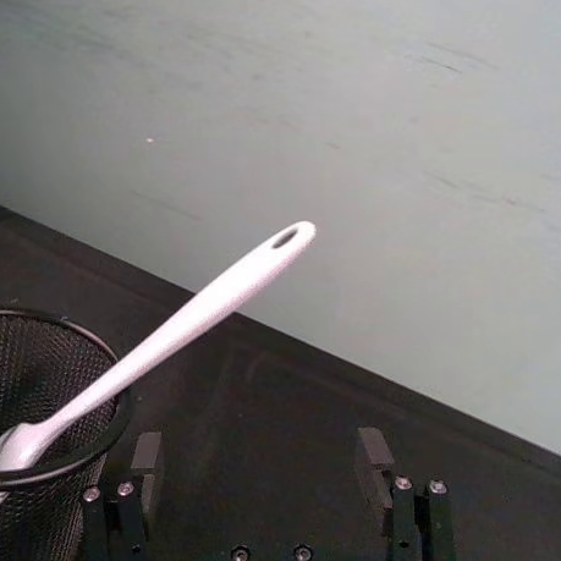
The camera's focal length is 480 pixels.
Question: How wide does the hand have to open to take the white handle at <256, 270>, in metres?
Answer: 0.011 meters.

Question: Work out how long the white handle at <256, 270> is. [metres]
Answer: 0.125 meters.

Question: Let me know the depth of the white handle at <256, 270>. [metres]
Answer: 0.165 meters.

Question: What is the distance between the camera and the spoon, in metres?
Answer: 0.186 meters.

